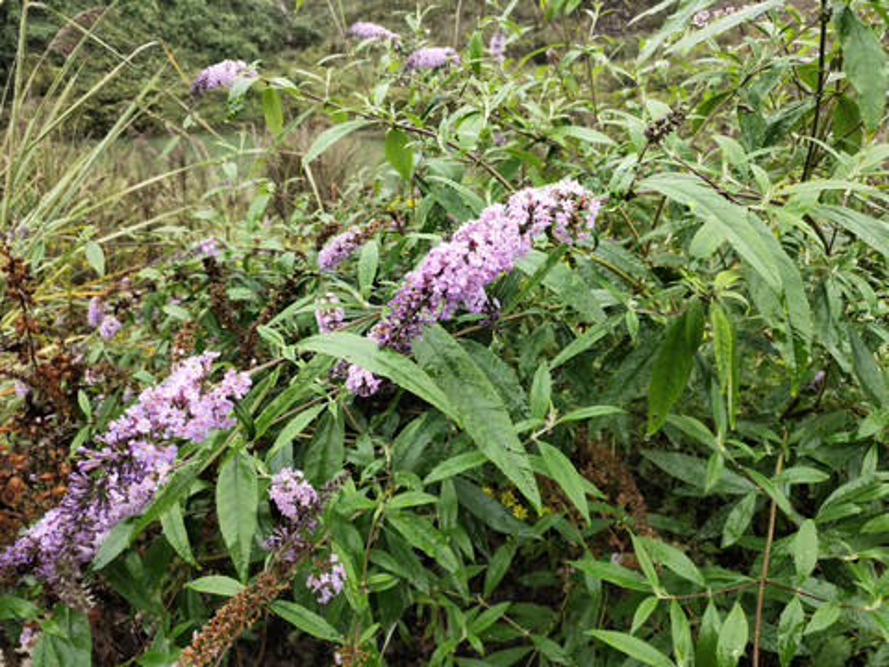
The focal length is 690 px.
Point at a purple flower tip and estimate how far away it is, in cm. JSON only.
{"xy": [221, 76], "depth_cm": 103.5}
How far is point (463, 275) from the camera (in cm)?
63.1
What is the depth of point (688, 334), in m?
0.678
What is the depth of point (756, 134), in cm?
94.9
